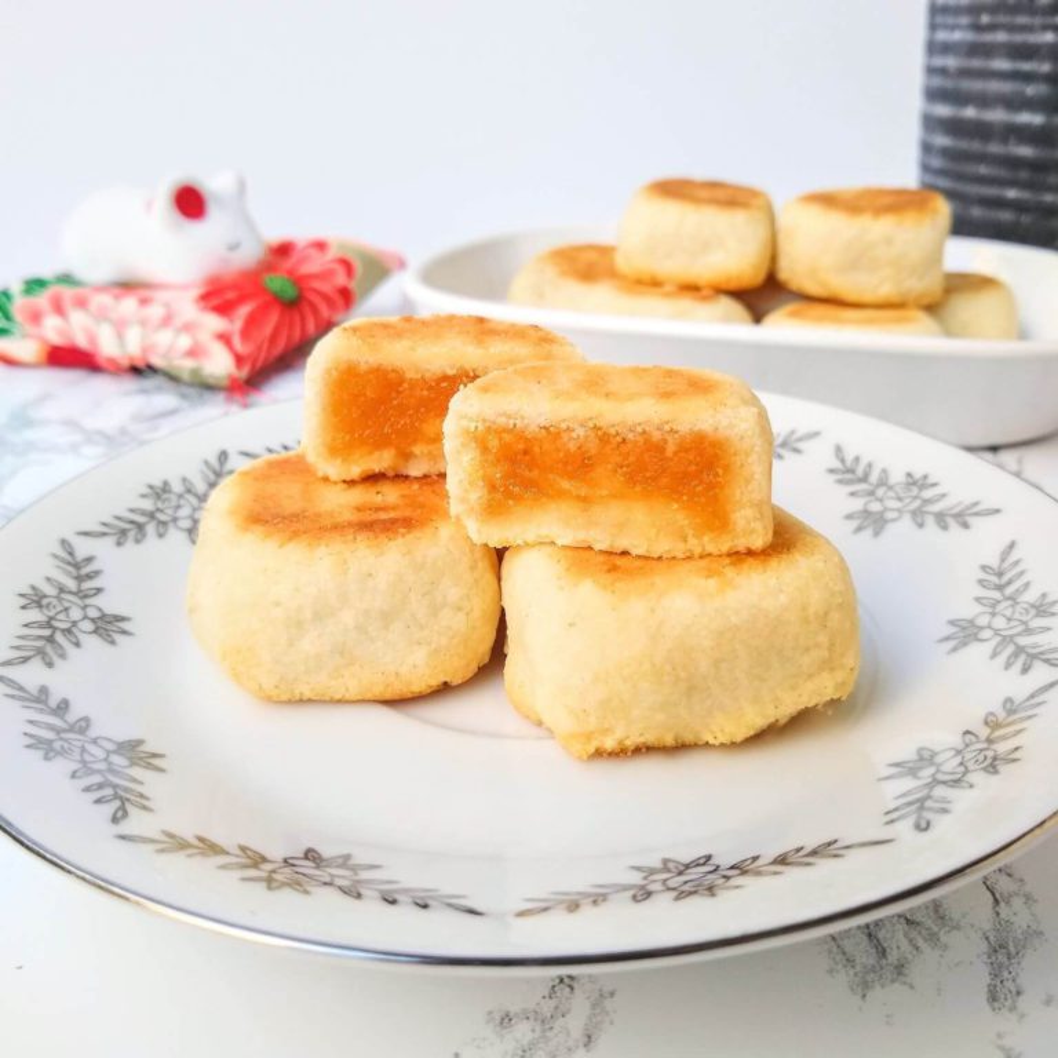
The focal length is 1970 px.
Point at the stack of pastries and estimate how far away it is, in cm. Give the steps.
Position in the image: (569, 515)
Endpoints: (211, 499), (850, 593)
Apparent span = √((850 - 211)² + (593 - 499)²) = 646 px
Physical span ≈ 10.1 cm
Distance from the camera = focal length × physical span / apparent span = 1970 × 10.1 / 646 = 30.8 cm
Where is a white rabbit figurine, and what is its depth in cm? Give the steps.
Position in the image: (163, 233)
Endpoints: (62, 244), (252, 222)
Apparent span = √((252 - 62)² + (244 - 222)²) = 191 px
Physical span ≈ 4.8 cm
Distance from the camera = focal length × physical span / apparent span = 1970 × 4.8 / 191 = 49.5 cm
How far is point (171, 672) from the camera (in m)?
0.319
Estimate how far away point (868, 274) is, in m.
0.438
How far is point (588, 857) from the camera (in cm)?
28.2
